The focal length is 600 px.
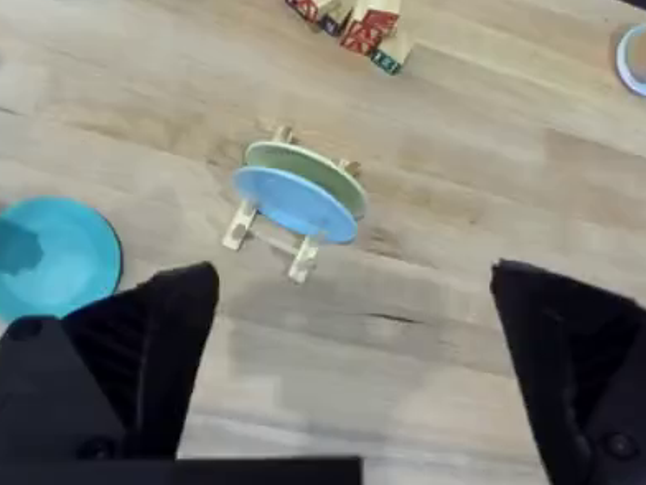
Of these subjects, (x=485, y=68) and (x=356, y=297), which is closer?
(x=356, y=297)

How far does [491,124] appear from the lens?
0.635 m

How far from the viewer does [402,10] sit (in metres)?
0.628

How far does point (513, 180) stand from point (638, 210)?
0.512 feet

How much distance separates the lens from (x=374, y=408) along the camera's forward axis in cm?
57.8

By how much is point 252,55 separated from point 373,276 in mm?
247

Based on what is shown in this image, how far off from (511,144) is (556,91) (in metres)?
0.085

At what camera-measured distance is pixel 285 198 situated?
51.2cm

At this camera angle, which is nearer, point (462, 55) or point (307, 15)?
point (307, 15)

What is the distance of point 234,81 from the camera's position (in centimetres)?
58.5

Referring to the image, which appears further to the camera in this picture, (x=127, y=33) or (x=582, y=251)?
(x=582, y=251)

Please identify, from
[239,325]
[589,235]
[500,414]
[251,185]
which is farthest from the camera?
[589,235]

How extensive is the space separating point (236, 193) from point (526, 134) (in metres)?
0.317

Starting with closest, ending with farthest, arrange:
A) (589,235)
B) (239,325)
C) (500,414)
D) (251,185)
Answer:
(251,185) < (239,325) < (500,414) < (589,235)

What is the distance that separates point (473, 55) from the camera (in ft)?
2.096

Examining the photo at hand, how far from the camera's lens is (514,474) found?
1.963ft

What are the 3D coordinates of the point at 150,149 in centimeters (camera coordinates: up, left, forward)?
(8.6, 15.9, 56.4)

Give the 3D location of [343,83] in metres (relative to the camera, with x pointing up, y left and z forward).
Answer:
(0.161, -0.021, 0.607)

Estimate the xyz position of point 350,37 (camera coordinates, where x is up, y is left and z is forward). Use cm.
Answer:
(20.2, -2.7, 58.8)

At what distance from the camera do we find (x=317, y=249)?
0.567 m

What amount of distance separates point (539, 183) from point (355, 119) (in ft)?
0.697

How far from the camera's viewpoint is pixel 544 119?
0.647 metres

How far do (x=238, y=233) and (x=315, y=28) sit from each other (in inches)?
8.86
